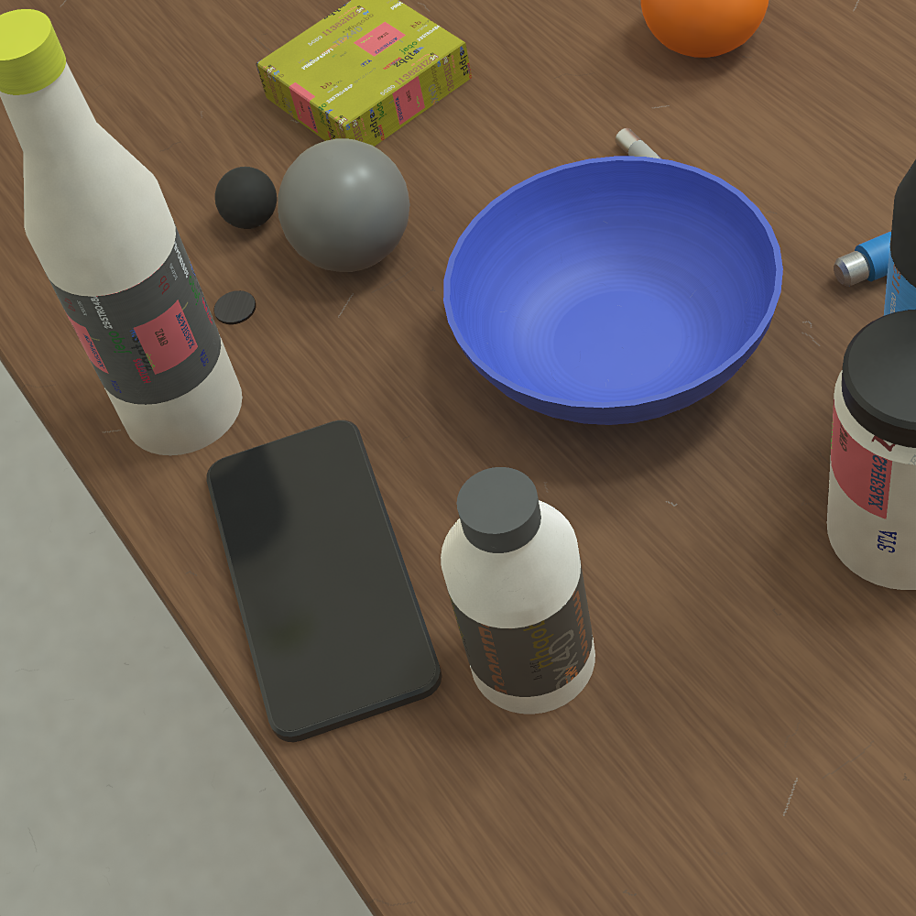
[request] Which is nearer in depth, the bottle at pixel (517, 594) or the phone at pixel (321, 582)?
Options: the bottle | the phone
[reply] the bottle
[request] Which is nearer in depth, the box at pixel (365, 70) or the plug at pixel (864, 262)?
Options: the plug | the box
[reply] the plug
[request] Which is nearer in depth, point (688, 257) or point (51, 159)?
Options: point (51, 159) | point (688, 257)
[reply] point (51, 159)
